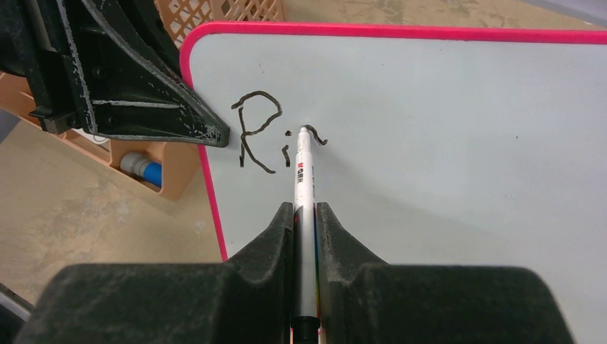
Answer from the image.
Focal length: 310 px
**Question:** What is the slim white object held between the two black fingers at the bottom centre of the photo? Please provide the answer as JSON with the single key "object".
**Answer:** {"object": "marker pen"}

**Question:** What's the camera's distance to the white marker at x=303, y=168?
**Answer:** 166 mm

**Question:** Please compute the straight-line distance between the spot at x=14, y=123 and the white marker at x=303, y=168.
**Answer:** 536 mm

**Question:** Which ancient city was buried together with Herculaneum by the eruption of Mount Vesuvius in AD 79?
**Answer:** Pompeii

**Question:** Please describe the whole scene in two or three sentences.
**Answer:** A black gripper in the foreground holds a white marker pen to a whiteboard bearing a dark handwritten "R" and further strokes. Another black gripper-like device is at the board's upper left corner. Behind the board are a tan surface and an orange-brown container holding a few items, including one that is blue and white.

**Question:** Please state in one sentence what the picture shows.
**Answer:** A robotic gripper is holding a white marker pen against a whiteboard with a pinkish-red edge, on which dark letters are being written.

